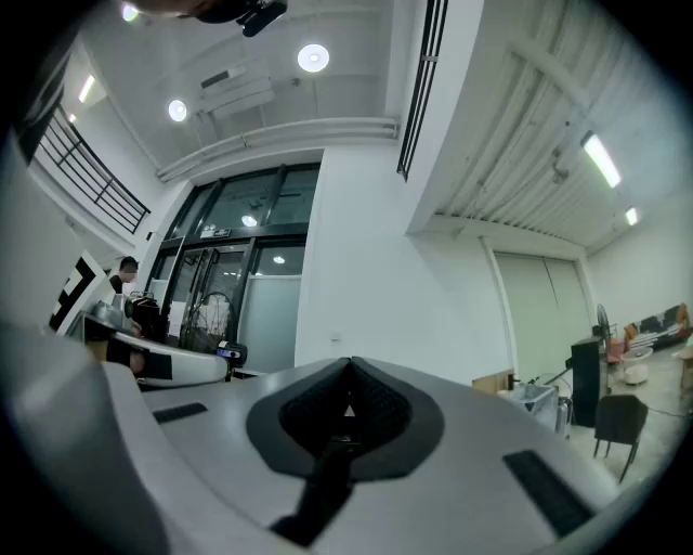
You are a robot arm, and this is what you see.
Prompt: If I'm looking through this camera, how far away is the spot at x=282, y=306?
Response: 1.89 meters

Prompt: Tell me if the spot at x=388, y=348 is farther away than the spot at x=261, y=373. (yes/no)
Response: no

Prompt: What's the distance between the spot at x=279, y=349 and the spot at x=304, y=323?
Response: 0.58 meters

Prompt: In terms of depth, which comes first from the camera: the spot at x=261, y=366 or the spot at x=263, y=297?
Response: the spot at x=261, y=366

